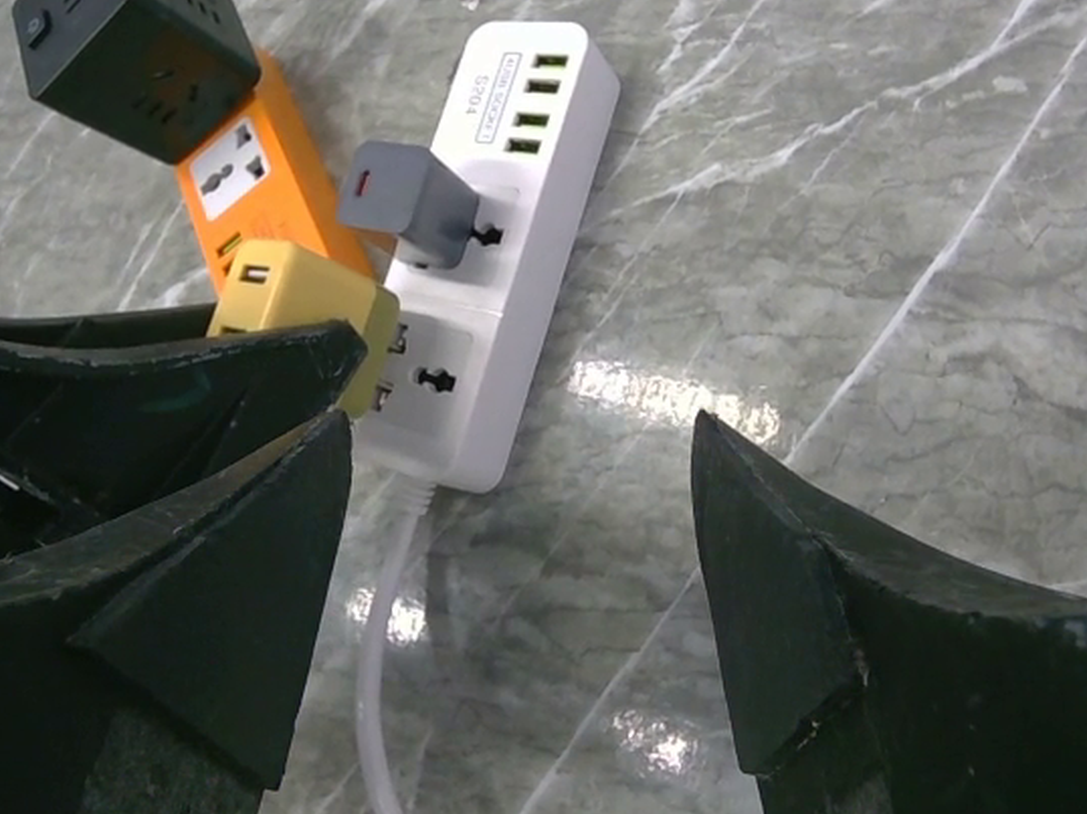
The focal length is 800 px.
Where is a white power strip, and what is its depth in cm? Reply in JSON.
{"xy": [532, 99], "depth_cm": 26.3}
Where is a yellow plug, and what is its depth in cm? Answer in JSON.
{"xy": [279, 285], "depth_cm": 20.8}
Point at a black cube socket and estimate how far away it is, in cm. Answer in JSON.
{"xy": [136, 47], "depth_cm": 28.2}
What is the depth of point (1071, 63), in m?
0.226
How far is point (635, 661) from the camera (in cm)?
23.4
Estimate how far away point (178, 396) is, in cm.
17.7
